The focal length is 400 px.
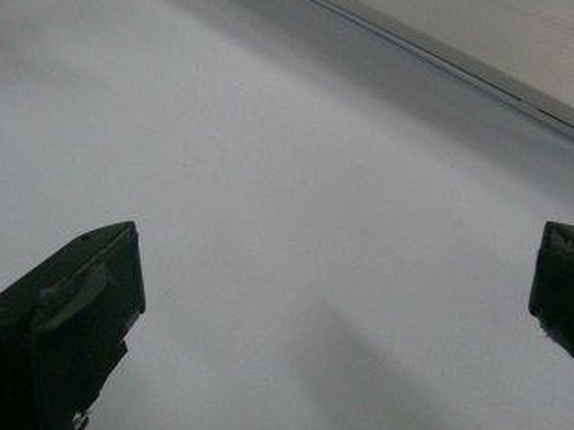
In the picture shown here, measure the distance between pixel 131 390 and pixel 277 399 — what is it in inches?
2.04

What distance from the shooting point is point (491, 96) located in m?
0.222

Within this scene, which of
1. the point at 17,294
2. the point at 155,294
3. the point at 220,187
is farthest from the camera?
the point at 220,187

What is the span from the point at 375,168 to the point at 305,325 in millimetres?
86

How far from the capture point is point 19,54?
9.84 inches

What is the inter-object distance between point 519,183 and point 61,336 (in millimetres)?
197

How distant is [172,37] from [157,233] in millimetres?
149

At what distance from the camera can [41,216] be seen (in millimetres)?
184

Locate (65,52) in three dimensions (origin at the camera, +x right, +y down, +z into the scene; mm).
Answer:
(-138, -101, 252)

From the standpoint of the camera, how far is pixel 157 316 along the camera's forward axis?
15.7cm

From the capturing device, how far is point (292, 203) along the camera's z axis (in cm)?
18.5

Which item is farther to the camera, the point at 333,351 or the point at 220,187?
the point at 220,187

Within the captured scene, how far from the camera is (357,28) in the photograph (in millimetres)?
262

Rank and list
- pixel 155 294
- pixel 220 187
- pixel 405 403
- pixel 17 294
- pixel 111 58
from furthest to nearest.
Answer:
pixel 111 58, pixel 220 187, pixel 155 294, pixel 405 403, pixel 17 294

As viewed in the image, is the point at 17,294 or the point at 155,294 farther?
the point at 155,294

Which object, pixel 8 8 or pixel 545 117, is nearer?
pixel 545 117

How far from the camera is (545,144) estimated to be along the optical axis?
0.202 m

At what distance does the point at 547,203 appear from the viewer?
0.182 m

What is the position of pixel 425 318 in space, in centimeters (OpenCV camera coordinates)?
(5.4, 4.0, 15.4)

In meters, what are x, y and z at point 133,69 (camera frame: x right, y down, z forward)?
(-0.092, -0.088, 0.242)

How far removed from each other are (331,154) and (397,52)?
9.6cm

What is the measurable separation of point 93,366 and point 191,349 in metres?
0.084

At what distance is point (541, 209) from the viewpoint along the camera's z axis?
0.180m
